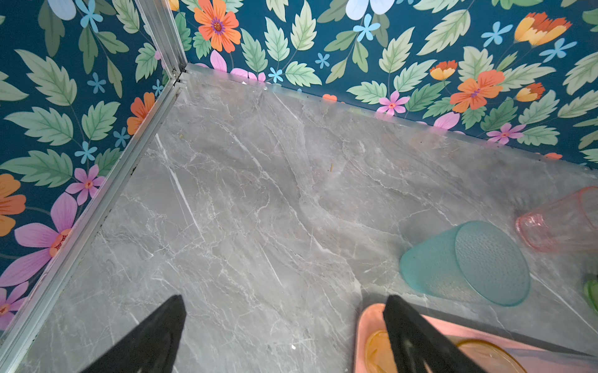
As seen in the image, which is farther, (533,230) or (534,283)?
(533,230)

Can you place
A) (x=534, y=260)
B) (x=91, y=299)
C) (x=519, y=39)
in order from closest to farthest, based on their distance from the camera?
(x=91, y=299)
(x=519, y=39)
(x=534, y=260)

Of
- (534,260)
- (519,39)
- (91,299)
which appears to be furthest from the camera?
(534,260)

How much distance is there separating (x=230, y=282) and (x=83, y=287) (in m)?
0.187

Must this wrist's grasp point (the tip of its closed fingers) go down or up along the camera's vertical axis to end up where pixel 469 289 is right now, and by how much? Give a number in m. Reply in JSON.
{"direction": "down", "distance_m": 0.042}

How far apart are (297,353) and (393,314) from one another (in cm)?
23.0

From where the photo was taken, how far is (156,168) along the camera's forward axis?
345 millimetres

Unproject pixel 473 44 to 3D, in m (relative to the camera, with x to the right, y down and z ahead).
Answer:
(0.297, -0.214, 0.333)

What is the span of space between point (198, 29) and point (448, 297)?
57.6 centimetres

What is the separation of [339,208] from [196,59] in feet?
1.420

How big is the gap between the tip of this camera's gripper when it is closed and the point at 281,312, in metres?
0.213

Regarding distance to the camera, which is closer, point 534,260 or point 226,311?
point 226,311

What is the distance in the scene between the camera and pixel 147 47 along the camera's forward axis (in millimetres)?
409

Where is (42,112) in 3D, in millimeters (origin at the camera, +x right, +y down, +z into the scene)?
(-318, -94, 272)

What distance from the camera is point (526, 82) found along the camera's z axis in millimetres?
359

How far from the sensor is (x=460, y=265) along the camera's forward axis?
0.209 meters

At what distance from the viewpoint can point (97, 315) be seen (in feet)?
0.849

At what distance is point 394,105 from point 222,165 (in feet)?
1.235

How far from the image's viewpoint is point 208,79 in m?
0.435

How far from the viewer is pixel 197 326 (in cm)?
26.4

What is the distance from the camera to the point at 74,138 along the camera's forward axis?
0.317m

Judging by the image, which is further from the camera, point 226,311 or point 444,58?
point 444,58

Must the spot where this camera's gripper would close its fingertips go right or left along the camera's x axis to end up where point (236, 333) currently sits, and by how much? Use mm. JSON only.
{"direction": "left", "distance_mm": 63}

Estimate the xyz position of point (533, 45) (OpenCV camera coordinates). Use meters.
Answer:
(0.374, -0.203, 0.319)

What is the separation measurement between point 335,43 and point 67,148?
0.459m

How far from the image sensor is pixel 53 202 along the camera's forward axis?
30.8 cm

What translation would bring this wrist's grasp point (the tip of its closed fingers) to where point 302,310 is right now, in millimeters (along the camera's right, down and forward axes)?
(22, 104, 189)
